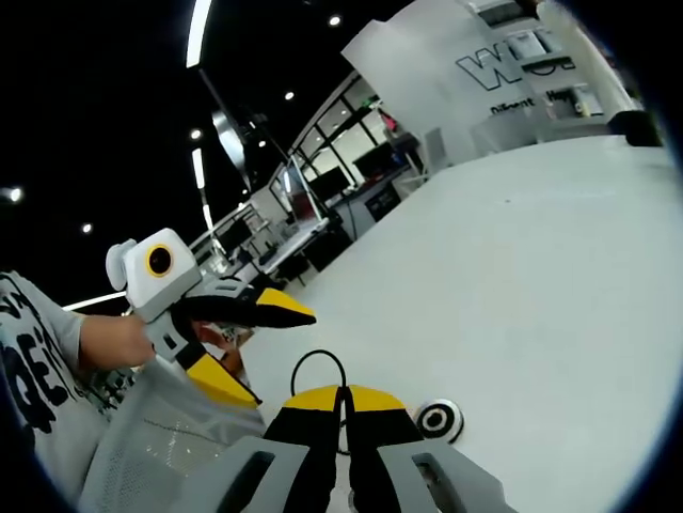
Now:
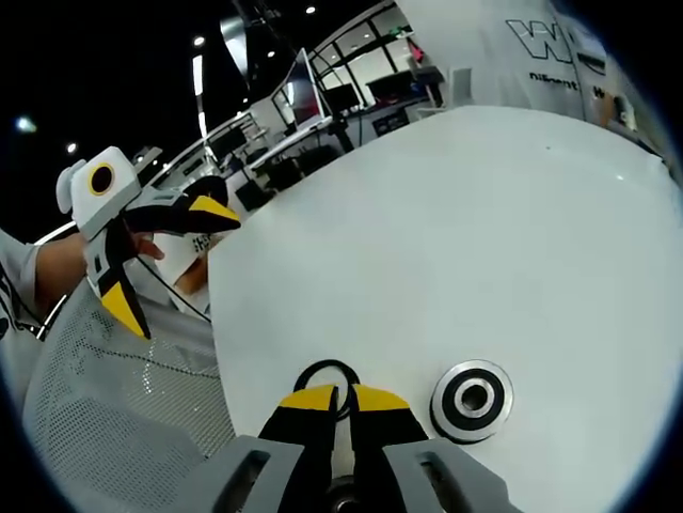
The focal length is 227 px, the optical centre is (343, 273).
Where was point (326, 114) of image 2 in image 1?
[322, 216]
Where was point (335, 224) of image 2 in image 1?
[346, 320]
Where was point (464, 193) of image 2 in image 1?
[439, 277]
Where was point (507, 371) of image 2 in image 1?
[468, 399]
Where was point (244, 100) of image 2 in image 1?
[244, 192]
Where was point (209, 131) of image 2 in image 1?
[215, 224]
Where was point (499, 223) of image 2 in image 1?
[464, 297]
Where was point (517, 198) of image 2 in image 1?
[479, 268]
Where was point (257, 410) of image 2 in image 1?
hidden
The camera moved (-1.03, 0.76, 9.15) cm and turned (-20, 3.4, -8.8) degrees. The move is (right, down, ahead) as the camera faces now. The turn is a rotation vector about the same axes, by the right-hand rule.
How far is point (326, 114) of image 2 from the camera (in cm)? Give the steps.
In image 1: (322, 216)
Lens distortion: too large to triangulate
Estimated depth ≈ 49.8 cm
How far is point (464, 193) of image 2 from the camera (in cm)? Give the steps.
In image 1: (439, 277)
Lens distortion: too large to triangulate
Estimated depth ≈ 23.0 cm
